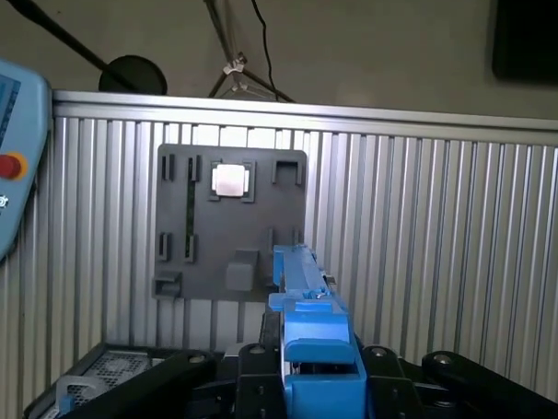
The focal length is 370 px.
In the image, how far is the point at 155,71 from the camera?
1246mm

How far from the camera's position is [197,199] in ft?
1.645

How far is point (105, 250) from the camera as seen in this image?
0.506m

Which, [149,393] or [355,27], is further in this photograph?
[355,27]

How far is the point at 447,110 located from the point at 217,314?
1.201 meters

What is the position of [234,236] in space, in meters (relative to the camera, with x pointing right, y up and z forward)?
(-0.062, -0.037, 0.506)

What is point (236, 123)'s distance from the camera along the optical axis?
50.8cm

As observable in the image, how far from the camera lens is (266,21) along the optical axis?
4.300ft

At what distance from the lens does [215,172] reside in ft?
1.610

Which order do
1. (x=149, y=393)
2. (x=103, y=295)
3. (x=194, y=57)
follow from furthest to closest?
(x=194, y=57), (x=103, y=295), (x=149, y=393)

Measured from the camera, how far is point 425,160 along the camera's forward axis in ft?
1.711

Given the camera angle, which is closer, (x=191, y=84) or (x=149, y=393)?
(x=149, y=393)

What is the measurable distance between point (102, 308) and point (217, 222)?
20.6cm

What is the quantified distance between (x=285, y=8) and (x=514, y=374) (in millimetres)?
1282

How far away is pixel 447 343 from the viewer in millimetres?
531

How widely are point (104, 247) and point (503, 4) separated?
1551mm

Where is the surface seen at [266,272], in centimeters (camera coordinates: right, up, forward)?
(-1.8, -8.8, 51.0)
